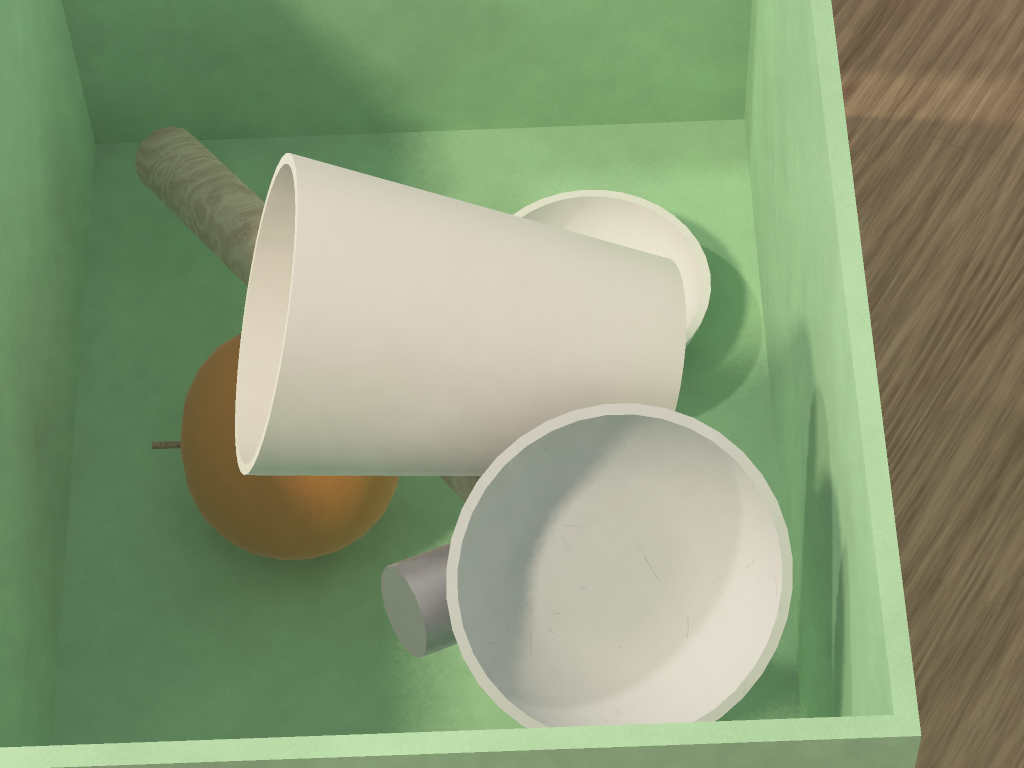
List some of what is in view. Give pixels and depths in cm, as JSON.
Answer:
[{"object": "cup", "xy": [434, 329], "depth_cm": 74.8}]

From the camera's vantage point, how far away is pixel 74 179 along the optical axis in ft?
3.324

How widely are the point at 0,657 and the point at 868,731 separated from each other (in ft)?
0.959

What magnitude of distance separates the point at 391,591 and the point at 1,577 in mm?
141

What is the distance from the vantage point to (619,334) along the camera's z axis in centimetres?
76.7

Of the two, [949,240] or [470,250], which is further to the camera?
[949,240]

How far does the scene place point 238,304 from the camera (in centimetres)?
102.1

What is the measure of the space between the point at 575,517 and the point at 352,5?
30.1 centimetres

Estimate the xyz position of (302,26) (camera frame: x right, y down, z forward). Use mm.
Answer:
(-76, -130, 1014)

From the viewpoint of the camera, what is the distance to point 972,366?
100.1cm

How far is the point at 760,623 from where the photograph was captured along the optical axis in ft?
2.498

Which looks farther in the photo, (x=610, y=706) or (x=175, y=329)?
(x=175, y=329)

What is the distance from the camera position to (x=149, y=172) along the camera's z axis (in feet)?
3.252

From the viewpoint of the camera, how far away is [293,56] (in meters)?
1.028

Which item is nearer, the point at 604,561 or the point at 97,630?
the point at 604,561

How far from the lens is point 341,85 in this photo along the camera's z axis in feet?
3.418

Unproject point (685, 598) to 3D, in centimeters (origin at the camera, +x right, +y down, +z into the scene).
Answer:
(4.8, 6.0, 77.7)

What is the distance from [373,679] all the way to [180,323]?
16.5cm
